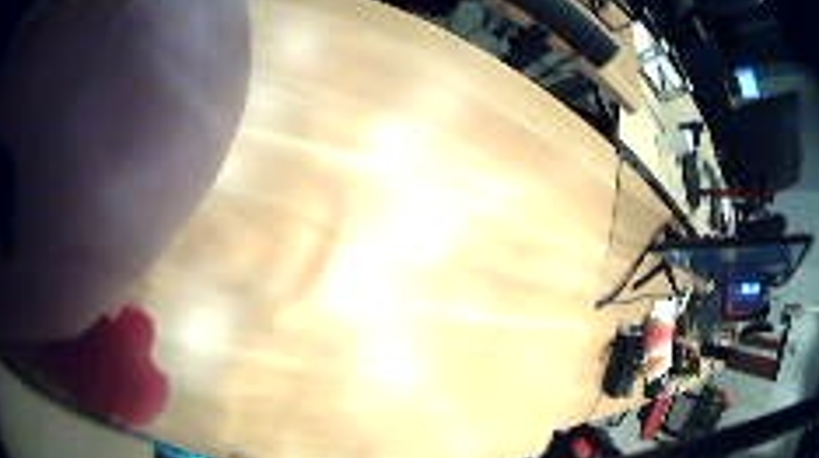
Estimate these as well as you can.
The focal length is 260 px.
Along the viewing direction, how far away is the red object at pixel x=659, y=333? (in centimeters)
62.0 cm
